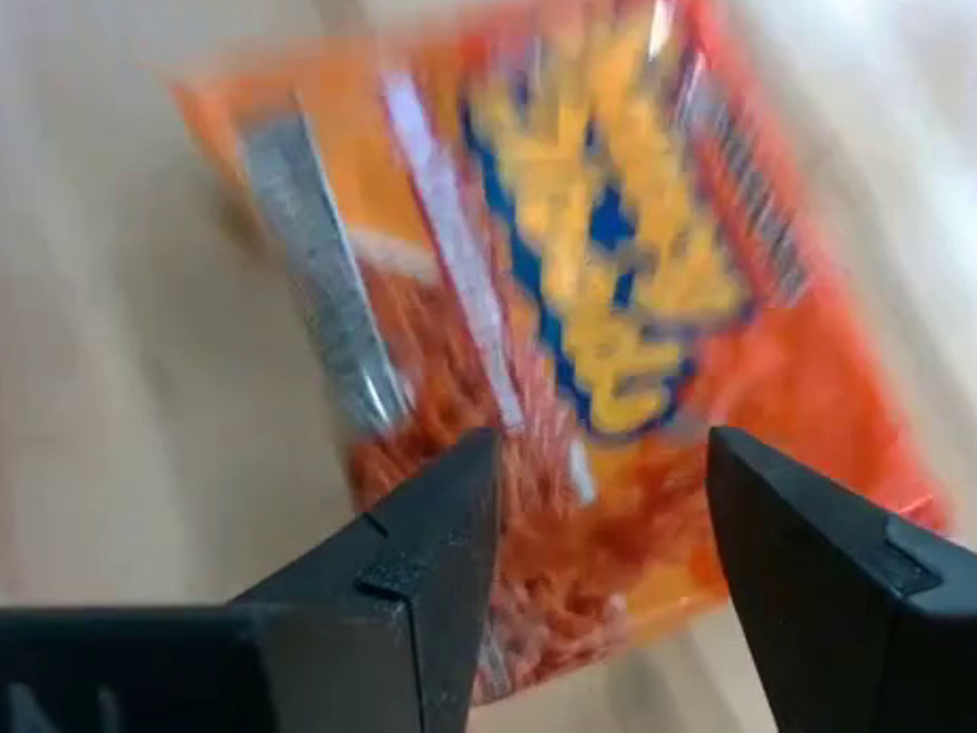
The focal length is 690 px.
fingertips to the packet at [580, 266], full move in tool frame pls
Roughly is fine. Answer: 1 centimetre to the left, 2 centimetres up, 4 centimetres forward
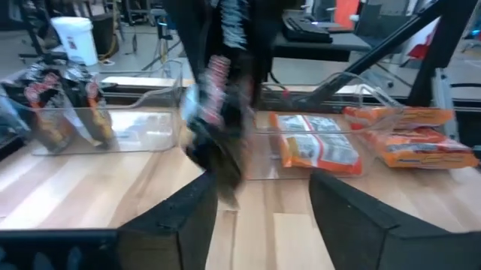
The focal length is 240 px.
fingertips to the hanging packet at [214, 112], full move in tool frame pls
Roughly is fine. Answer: 3 centimetres to the left, 2 centimetres up, 3 centimetres forward
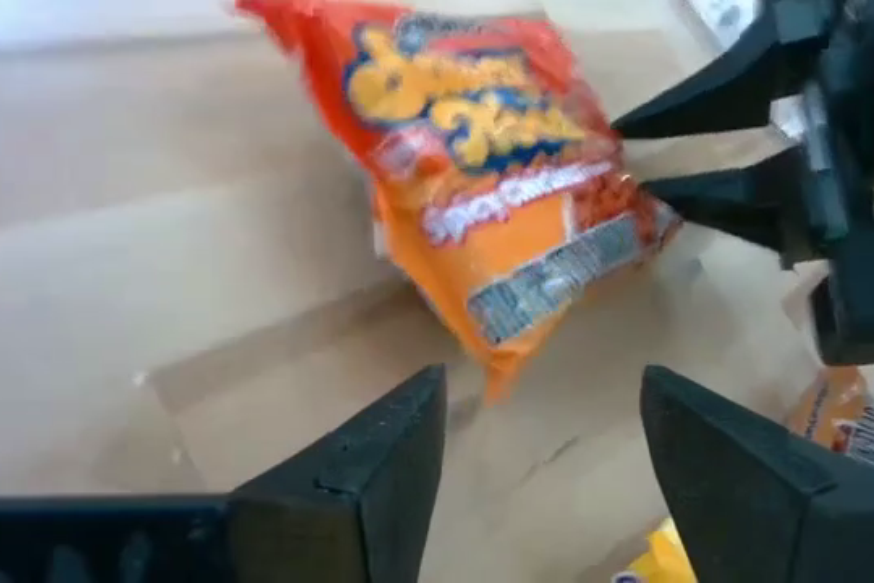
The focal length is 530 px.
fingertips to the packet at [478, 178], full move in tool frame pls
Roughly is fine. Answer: 2 centimetres to the left, 4 centimetres up, 5 centimetres forward
